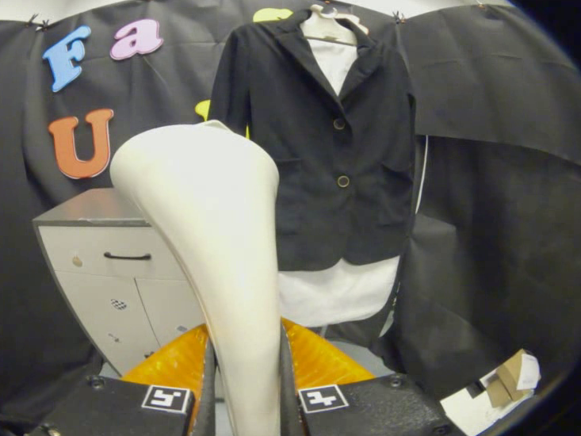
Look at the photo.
Judging from the image, how far is the spot at pixel (376, 62) from the spot at pixel (404, 98)?
1) 57 mm
2) 113 mm
2
Judge whether the spot at pixel (121, 388) lies more than 22 mm away from the camera.
1) No
2) Yes
2
Estimate, in the real 3D scene, the distance from the spot at pixel (121, 388) to the spot at pixel (414, 285).
1) 665 mm
2) 332 mm
3) 1329 mm
3
What is the depth value of the spot at pixel (376, 62)?
1) 285 mm
2) 442 mm
2
Find the real distance, not the image one, between the spot at pixel (418, 80) and the spot at pixel (464, 206).
1) 644 mm
2) 61 mm
3) 294 mm
4) 134 mm
1
How much depth separates the spot at pixel (404, 98) from the spot at pixel (418, 80)?
1) 606 mm
2) 403 mm
2
